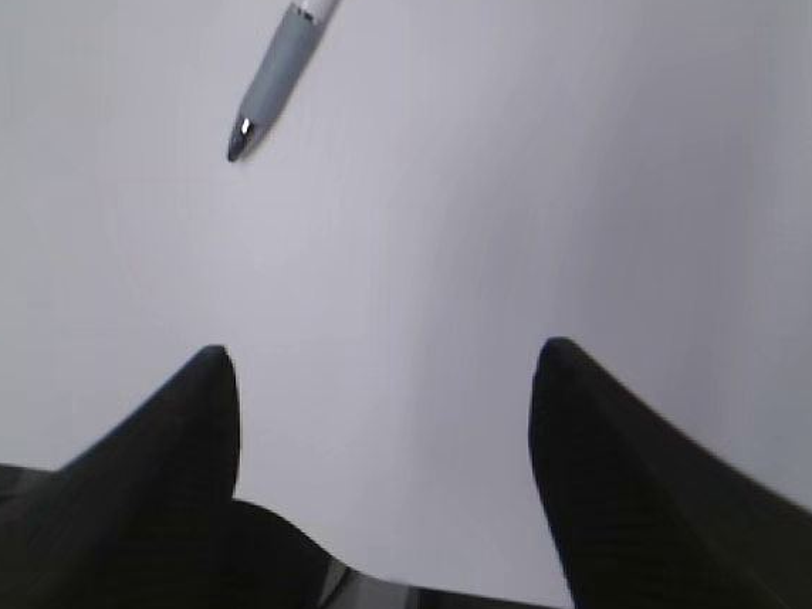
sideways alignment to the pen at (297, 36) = left by 26 mm
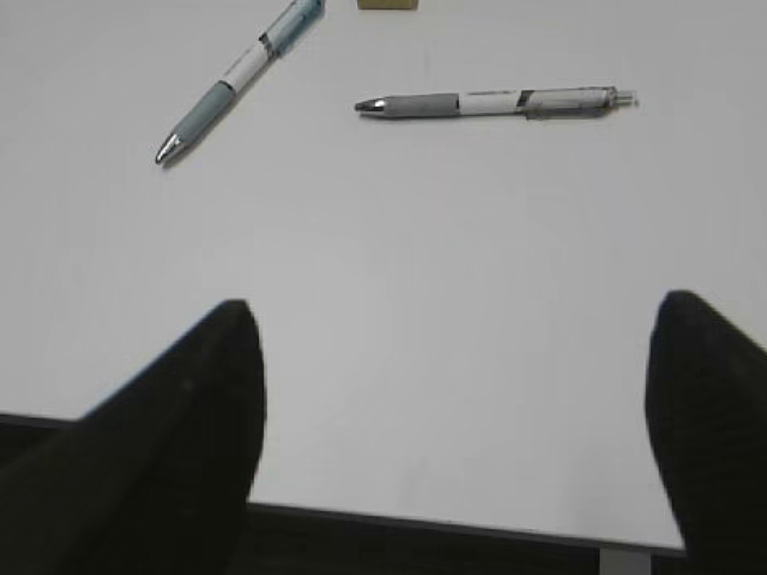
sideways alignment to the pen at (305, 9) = left by 79 mm
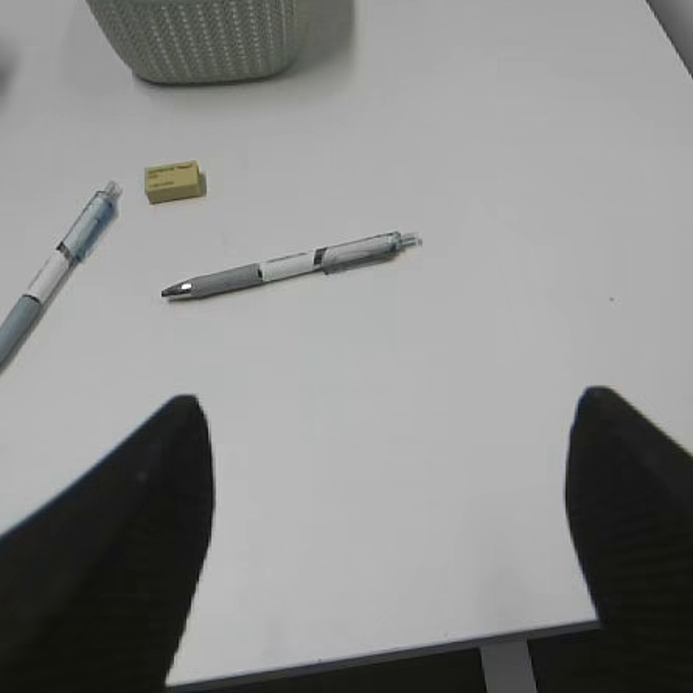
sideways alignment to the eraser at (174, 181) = left by 126 mm
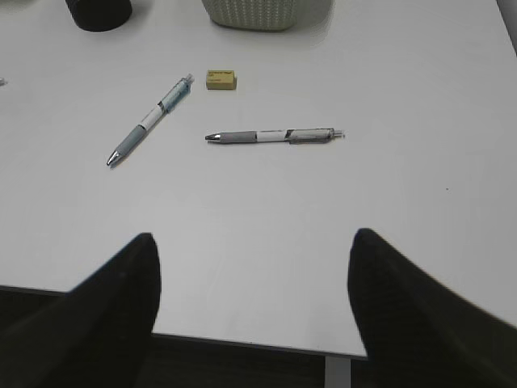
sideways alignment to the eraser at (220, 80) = left by 35 mm
